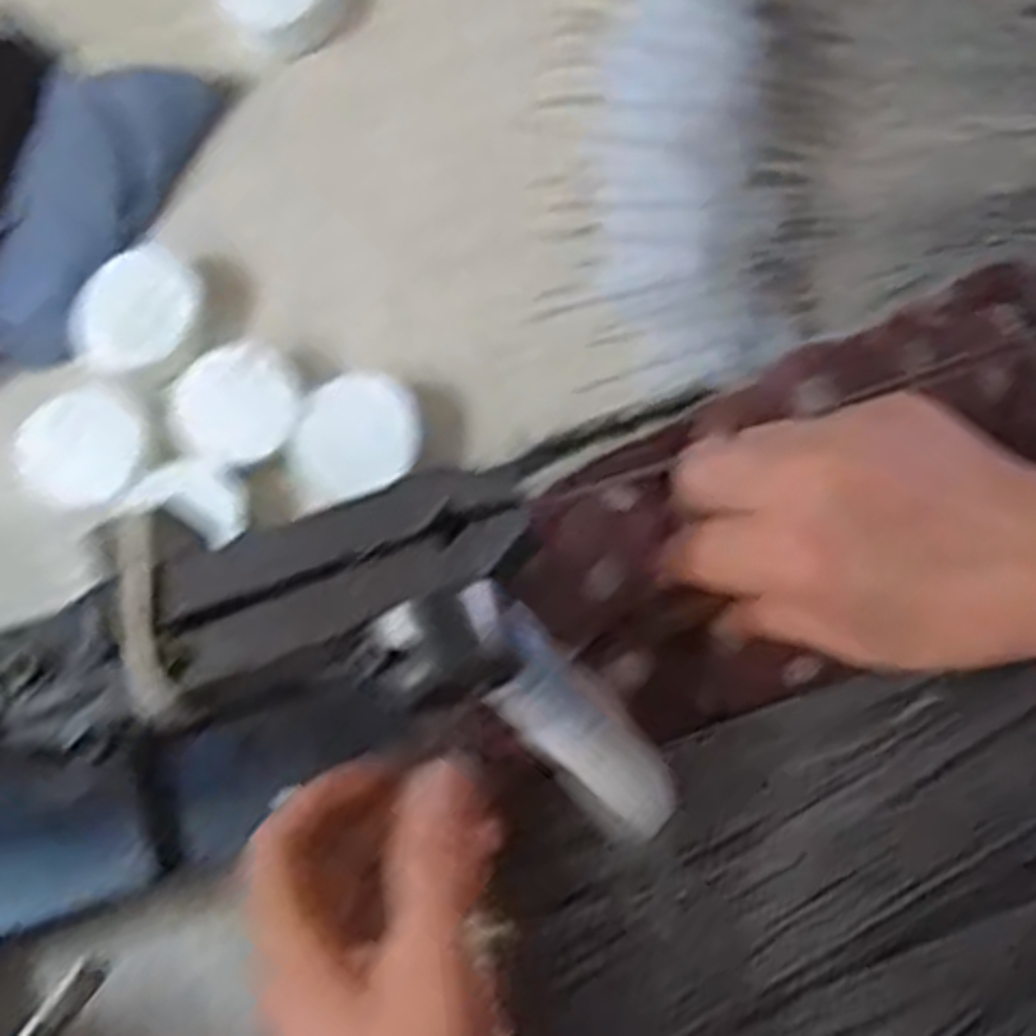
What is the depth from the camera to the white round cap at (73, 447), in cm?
48.7
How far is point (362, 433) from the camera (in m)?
0.476
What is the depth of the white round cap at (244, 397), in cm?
49.4
